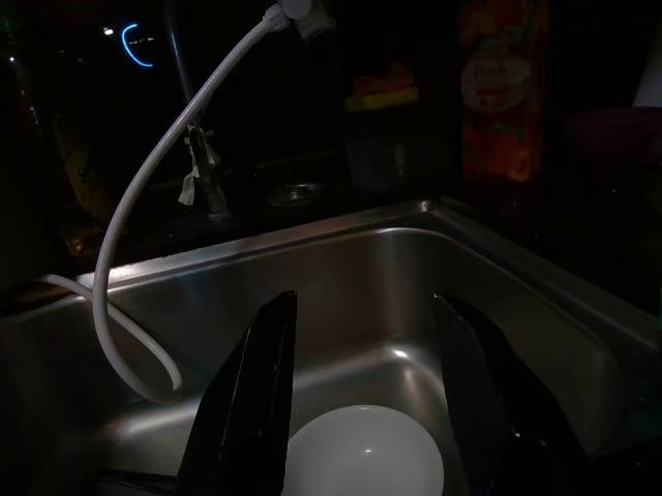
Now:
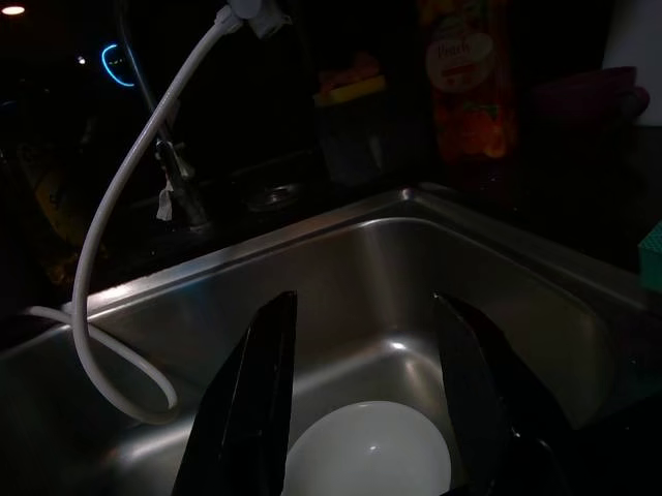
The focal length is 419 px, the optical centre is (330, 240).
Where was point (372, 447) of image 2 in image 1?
[367, 451]
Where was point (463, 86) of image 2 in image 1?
[495, 107]
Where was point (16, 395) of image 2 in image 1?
[24, 359]
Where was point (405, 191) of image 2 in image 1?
[424, 203]
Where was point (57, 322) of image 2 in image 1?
[71, 292]
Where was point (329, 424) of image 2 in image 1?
[326, 422]
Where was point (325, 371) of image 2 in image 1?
[325, 370]
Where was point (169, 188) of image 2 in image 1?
[194, 174]
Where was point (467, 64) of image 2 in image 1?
[501, 87]
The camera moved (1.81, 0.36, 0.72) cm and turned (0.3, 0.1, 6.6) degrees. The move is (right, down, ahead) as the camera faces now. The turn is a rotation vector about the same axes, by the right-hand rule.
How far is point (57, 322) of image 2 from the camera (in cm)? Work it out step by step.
In image 1: (71, 292)
Lens distortion: small
Corrected for the turn = (71, 292) rotated by (-0.3, -0.1, -6.6) degrees = (78, 324)
Shift in x = 78 - 57 = 21 px
Pixels from centre = 78 - 330 = -252 px
Depth = (focal length * move right - pixels from centre * move ahead) / shift = (419 * 1.81 - (-252) * 0.72) / 21 = (758.39 - (-181.44)) / 21 = 939.83 / 21 = 44.8 cm
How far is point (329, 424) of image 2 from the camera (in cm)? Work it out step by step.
In image 1: (326, 422)
Lens distortion: small
Corrected for the turn = (326, 422) rotated by (-0.3, -0.1, -6.6) degrees = (346, 424)
Shift in x = 346 - 329 = 17 px
Pixels from centre = 346 - 330 = 16 px
Depth = (focal length * move right - pixels from centre * move ahead) / shift = (419 * 1.81 - 16 * 0.72) / 17 = (758.39 - 11.52) / 17 = 746.87 / 17 = 43.9 cm
